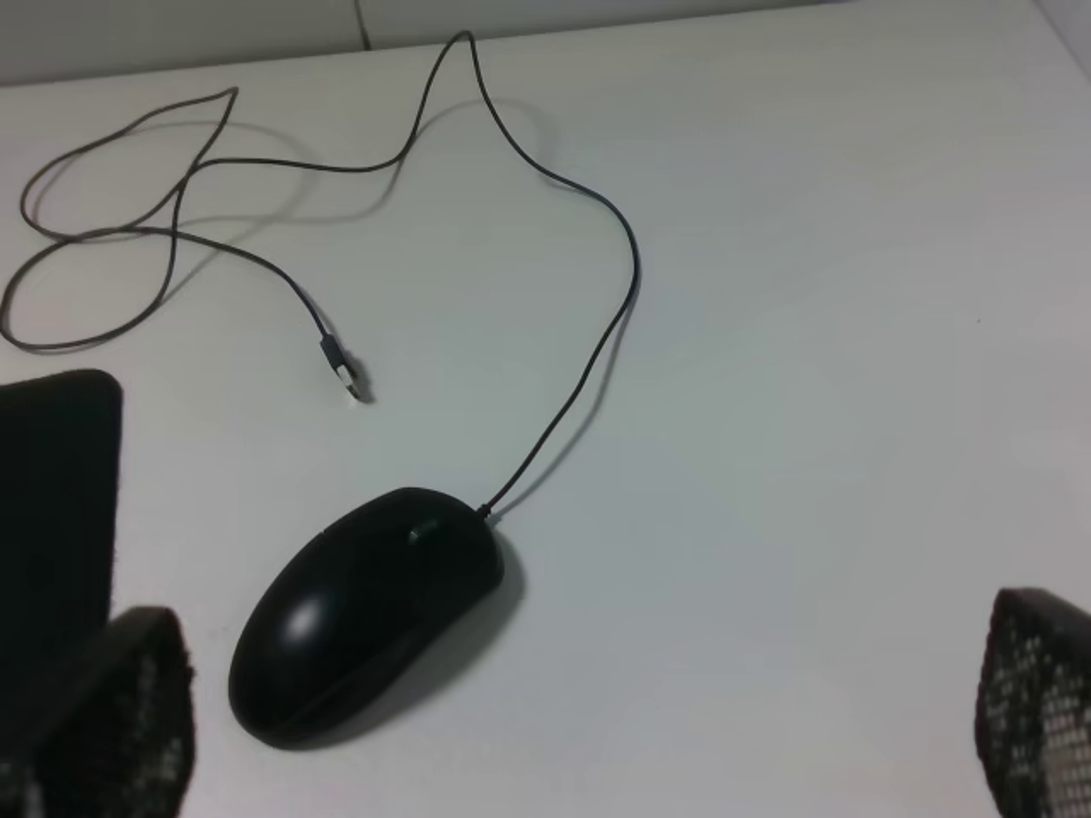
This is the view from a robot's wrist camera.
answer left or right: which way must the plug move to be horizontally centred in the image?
Right.
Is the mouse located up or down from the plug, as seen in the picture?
Down.
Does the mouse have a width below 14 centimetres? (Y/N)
Y.
